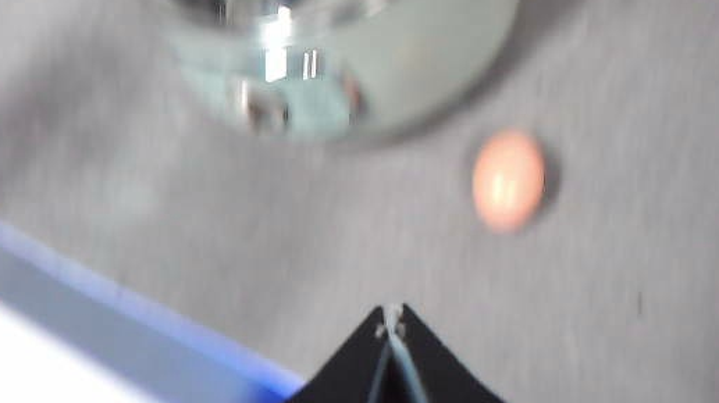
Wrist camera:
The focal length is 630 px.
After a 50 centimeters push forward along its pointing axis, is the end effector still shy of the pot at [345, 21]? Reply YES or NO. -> NO
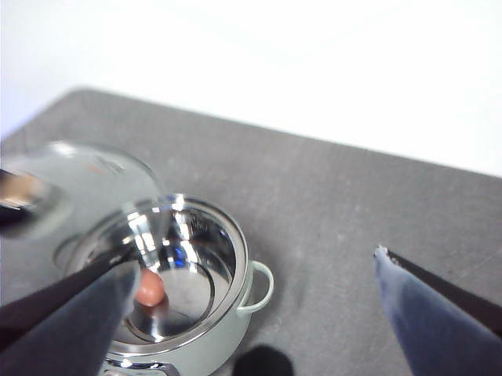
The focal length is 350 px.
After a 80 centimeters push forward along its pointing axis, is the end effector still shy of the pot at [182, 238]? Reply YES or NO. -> NO
